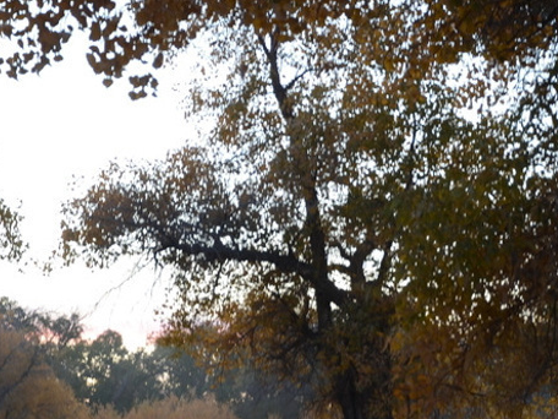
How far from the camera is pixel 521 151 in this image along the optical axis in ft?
27.2

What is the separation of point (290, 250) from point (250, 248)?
63 centimetres

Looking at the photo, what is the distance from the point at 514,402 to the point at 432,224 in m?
3.69

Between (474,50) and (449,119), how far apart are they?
772 centimetres

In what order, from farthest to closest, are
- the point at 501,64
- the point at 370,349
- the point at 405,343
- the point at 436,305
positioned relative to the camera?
1. the point at 370,349
2. the point at 405,343
3. the point at 436,305
4. the point at 501,64

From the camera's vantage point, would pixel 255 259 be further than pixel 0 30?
Yes

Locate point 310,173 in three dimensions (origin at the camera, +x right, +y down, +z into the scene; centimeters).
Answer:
(45, -52, 1656)

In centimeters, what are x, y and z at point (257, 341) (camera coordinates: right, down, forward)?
(-33, 202, 1768)

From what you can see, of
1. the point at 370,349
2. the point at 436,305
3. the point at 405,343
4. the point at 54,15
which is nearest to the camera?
the point at 54,15

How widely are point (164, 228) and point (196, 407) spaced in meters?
34.9

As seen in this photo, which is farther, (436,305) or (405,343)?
(405,343)

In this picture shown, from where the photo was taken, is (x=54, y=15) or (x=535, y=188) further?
(x=535, y=188)

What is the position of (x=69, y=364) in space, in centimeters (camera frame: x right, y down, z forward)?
(-1407, 1039, 7775)

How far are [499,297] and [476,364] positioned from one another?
197cm

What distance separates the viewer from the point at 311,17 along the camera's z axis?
247 inches

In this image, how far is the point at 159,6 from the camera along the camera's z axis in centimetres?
576

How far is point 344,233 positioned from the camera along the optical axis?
16.7 meters

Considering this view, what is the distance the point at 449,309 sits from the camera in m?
10.2

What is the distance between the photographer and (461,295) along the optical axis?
368 inches

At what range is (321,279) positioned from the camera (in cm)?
1732

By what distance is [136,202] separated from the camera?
694 inches

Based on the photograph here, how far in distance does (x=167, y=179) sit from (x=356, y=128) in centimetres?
339

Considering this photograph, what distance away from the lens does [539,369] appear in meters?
9.31
